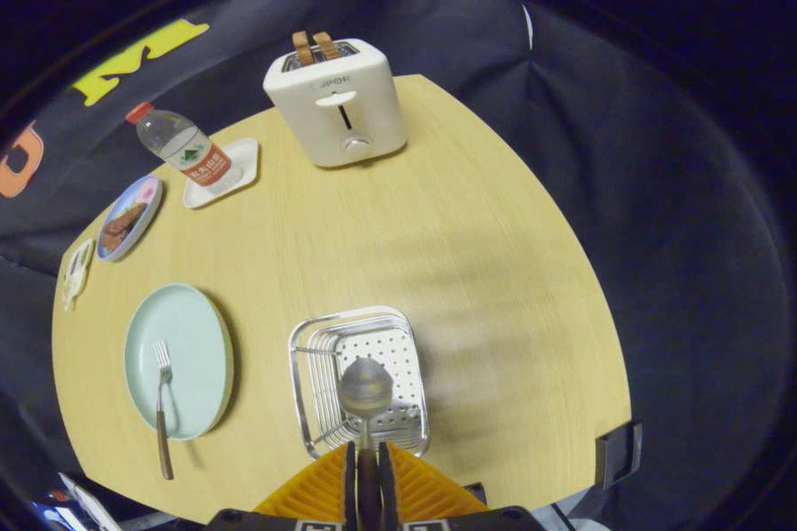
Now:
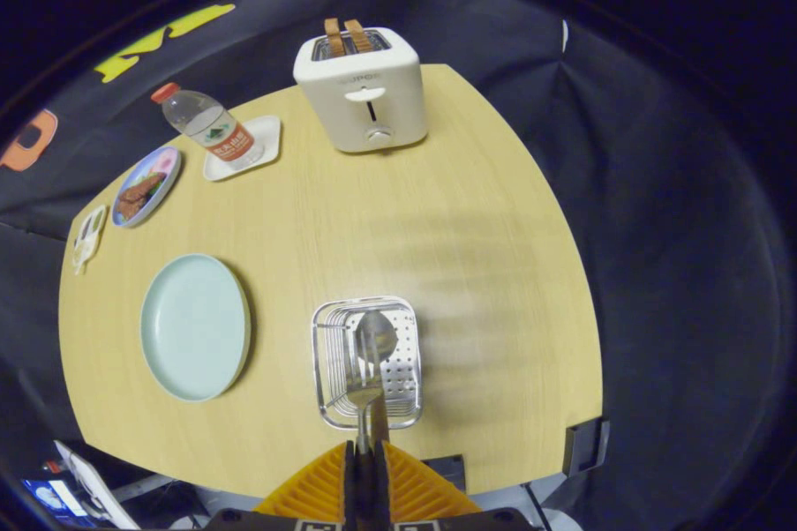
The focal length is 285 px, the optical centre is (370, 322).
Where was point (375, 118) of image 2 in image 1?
[350, 126]
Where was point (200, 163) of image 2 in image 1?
[181, 191]
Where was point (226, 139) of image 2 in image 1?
[202, 161]
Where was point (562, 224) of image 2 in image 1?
[559, 221]
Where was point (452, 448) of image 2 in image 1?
[470, 475]
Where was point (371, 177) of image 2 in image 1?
[352, 191]
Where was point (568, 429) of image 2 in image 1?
[598, 439]
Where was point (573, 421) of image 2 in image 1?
[602, 430]
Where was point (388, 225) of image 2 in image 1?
[375, 239]
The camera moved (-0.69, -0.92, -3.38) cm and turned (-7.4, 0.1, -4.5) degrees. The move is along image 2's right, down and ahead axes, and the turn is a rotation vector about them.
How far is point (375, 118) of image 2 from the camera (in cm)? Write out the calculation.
Match in image 1: (350, 126)
Lens distortion: too large to triangulate
Depth by eye ≈ 22.6 cm
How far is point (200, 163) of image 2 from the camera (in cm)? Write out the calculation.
Match in image 1: (181, 191)
Lens distortion: too large to triangulate
Depth by eye ≈ 36.5 cm
